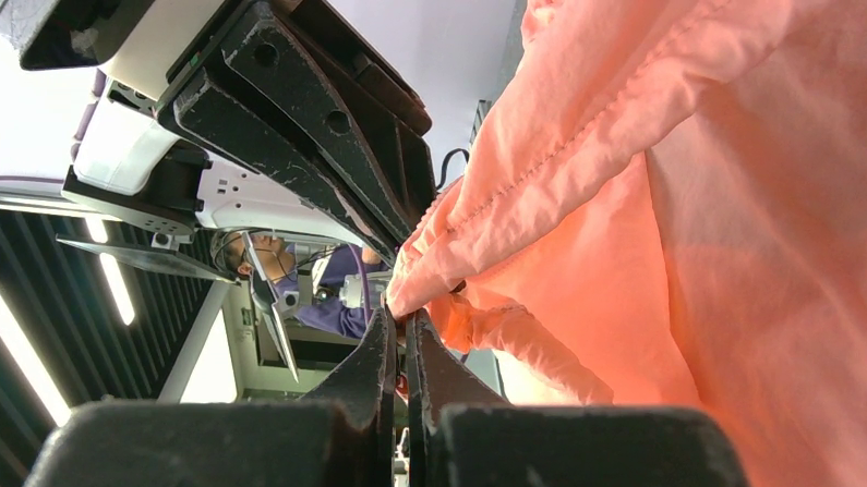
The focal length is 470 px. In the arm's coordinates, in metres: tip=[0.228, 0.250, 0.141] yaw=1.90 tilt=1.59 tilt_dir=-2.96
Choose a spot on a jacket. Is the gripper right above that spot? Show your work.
Jacket: pixel (734, 240)
Going straight down, the gripper lands at: (763, 353)
Offset right in the picture ≈ 0.017 m (as if seen from straight overhead; perspective puts the point's pixel left of the landing spot)
Offset up in the picture ≈ 0.043 m
Picture right, in the arm's axes = (cos(yaw), sin(yaw)) = (cos(1.90), sin(1.90)) = (-0.323, 0.946)
Picture up, in the arm's axes = (-sin(yaw), cos(yaw)) = (-0.946, -0.323)
Move = offset right × picture right + offset up × picture up = 0.017 × (-0.323, 0.946) + 0.043 × (-0.946, -0.323) = (-0.046, 0.002) m
Target = tip + move = (0.228, 0.250) + (-0.046, 0.002) = (0.182, 0.252) m
Length of the move = √((-0.046)² + 0.002²) = 0.046 m
Lined up (within 0.02 m)? 0.046 ≥ 0.02, so no
